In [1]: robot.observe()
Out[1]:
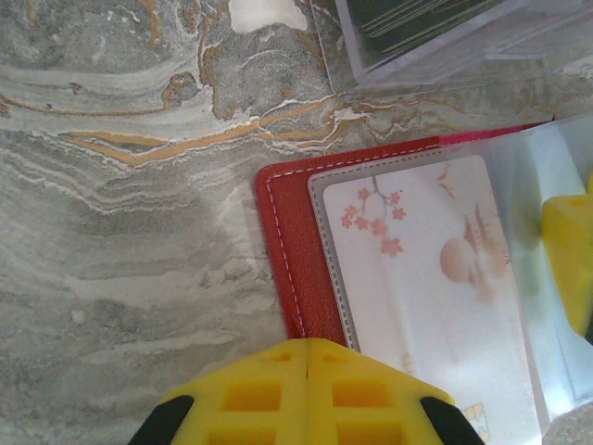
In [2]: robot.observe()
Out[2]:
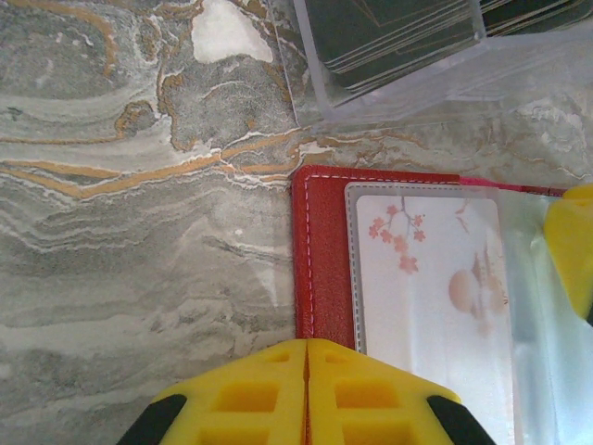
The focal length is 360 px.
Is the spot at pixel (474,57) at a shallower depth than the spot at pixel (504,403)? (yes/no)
Yes.
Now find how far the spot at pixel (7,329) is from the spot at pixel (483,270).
125 millimetres.
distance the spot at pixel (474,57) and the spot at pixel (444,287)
65 millimetres.
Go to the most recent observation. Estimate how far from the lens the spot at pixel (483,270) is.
117 millimetres.
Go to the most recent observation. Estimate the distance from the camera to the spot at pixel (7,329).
69 millimetres.
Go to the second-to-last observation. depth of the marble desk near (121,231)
82 millimetres.
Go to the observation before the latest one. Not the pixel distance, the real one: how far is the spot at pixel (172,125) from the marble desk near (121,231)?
28 millimetres.
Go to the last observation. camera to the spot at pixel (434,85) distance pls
86 millimetres.
